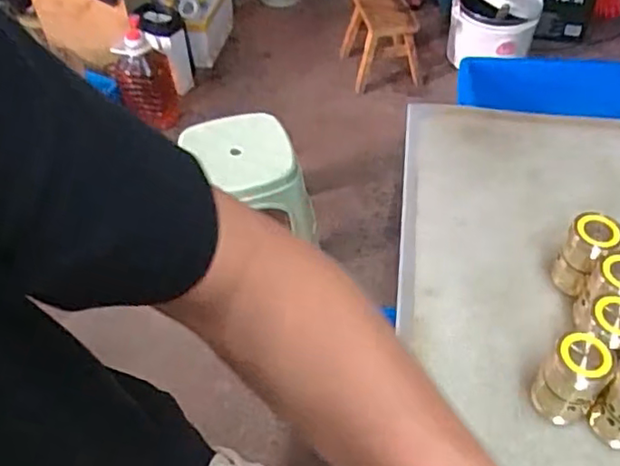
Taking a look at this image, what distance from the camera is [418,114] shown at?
63.6cm

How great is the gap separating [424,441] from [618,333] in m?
0.19

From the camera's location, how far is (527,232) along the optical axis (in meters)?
0.52

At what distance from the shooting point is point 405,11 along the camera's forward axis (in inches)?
73.70

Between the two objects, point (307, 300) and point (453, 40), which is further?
point (453, 40)

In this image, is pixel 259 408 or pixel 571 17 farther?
pixel 571 17

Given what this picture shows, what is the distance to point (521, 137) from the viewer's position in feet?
1.98

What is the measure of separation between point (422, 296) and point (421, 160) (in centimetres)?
17.0

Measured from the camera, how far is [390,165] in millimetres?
1746

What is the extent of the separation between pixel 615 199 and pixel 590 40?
1922mm

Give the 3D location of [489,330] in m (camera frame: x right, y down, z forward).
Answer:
(0.138, 0.074, 0.457)

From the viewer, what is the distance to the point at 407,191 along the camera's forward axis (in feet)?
1.91

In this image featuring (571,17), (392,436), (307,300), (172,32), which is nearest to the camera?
(392,436)

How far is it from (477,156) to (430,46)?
1.87 meters

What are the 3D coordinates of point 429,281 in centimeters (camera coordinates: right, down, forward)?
(9.9, 4.0, 49.5)

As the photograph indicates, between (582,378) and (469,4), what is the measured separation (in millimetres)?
1777

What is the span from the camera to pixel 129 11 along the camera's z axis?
1.75 metres

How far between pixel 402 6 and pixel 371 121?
1.205 feet

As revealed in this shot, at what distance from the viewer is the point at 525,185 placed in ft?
1.84

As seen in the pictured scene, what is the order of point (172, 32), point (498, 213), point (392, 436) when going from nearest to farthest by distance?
point (392, 436) → point (498, 213) → point (172, 32)

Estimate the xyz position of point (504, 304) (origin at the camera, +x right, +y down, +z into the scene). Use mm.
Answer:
(154, 56, 471)

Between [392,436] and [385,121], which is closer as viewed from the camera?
[392,436]

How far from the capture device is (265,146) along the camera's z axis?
1331 mm
